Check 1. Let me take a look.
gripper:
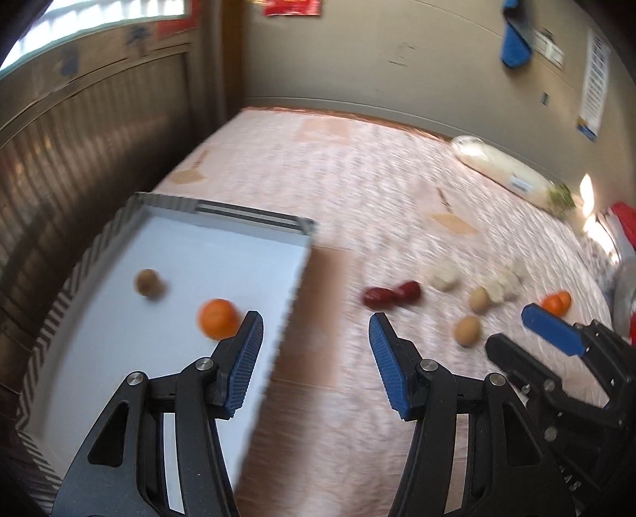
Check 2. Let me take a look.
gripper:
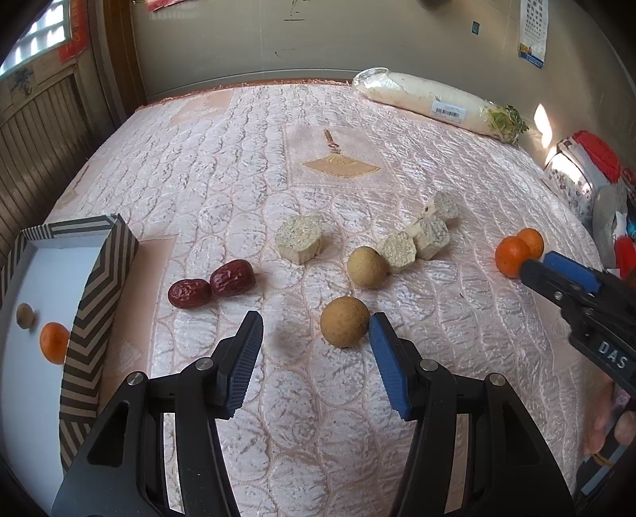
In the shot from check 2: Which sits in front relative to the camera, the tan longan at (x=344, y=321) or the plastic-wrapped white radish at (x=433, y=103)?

tan longan

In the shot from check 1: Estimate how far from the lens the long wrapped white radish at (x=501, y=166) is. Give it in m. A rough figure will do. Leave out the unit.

0.35

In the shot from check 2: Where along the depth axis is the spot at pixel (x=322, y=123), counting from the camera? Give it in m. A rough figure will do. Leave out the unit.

0.29

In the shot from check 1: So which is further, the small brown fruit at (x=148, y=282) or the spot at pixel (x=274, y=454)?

small brown fruit at (x=148, y=282)

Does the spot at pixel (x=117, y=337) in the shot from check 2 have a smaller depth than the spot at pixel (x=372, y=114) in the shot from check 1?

Yes

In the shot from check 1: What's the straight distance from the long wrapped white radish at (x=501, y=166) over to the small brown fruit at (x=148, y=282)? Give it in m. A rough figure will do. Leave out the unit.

0.58

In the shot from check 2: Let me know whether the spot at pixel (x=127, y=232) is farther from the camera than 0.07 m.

Yes

